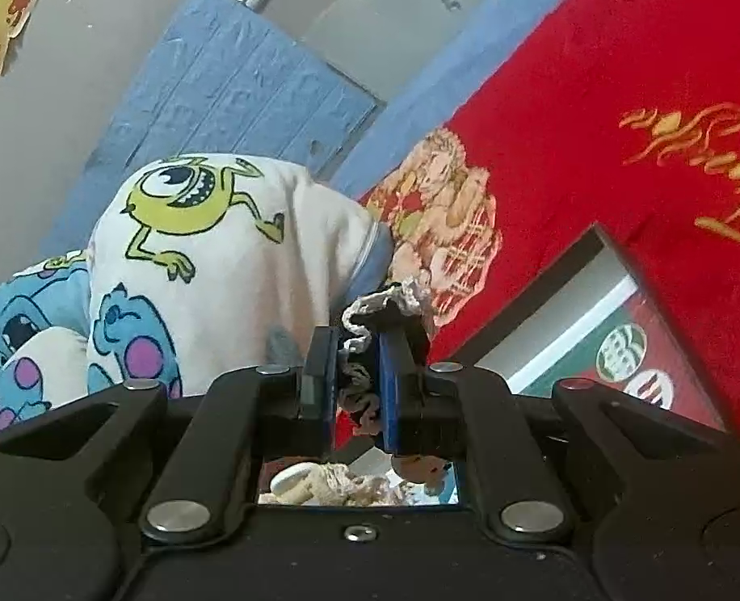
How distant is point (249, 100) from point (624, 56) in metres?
0.81

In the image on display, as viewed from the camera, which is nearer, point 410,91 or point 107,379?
point 107,379

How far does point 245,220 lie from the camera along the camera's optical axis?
1.717 feet

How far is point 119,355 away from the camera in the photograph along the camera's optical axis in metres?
0.45

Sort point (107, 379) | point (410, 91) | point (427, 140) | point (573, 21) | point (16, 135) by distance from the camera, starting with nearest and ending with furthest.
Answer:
point (107, 379) < point (573, 21) < point (427, 140) < point (410, 91) < point (16, 135)

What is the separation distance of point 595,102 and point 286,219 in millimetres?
294

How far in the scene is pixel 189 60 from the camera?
102.8 cm

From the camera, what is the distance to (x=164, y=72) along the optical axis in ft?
3.41

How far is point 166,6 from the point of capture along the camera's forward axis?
0.97 meters

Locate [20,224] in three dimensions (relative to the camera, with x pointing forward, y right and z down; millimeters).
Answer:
(1222, -809, -148)

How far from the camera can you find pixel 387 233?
0.61 meters

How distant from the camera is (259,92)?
1.07 meters

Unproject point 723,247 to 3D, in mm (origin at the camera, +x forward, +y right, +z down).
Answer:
(246, 165, -18)

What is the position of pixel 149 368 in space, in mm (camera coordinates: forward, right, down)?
(441, -168, 57)

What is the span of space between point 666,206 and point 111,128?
1095 millimetres

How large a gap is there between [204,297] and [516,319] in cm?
25.5

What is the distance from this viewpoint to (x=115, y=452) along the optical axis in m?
0.07

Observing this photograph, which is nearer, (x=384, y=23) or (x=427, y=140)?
(x=427, y=140)

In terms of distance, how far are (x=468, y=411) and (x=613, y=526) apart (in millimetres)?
33

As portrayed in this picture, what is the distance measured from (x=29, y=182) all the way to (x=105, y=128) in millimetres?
246

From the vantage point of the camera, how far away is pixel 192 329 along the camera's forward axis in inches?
17.84

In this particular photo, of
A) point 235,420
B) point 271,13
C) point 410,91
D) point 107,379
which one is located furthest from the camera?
point 271,13
